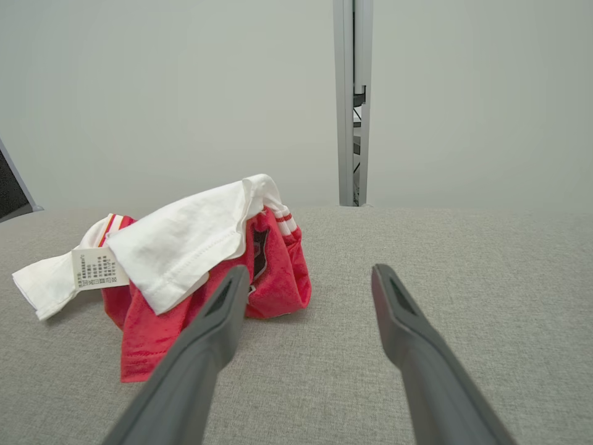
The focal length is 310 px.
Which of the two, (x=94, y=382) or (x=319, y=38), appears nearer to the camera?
(x=94, y=382)

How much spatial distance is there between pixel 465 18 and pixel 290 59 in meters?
0.323

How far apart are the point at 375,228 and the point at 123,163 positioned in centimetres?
73.6

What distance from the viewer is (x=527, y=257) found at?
0.294 metres

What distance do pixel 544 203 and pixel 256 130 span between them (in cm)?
65.7

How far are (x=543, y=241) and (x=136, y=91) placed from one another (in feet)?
2.704

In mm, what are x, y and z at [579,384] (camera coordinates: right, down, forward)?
(177, 101, 172)

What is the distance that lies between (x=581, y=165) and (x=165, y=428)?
82.2 cm

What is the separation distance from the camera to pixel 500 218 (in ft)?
1.269

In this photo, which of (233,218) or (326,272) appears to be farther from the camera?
(326,272)

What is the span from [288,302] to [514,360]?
0.521 feet

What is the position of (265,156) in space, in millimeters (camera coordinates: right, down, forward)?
(-72, -155, 737)

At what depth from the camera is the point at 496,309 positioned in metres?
0.231

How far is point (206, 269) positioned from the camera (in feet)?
0.643

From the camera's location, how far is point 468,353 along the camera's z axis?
19.8 cm

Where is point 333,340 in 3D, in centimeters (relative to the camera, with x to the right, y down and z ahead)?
(2.7, 8.6, 21.7)

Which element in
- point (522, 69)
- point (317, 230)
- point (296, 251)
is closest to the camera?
point (296, 251)

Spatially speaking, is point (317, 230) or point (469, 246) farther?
point (317, 230)

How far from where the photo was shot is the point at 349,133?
68.4 centimetres

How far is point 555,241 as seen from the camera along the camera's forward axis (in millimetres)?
321

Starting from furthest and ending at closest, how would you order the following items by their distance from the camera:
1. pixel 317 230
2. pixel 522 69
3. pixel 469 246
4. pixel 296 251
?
pixel 522 69 → pixel 317 230 → pixel 469 246 → pixel 296 251

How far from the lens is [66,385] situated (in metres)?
0.205

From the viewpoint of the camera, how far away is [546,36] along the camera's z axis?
1.716 feet
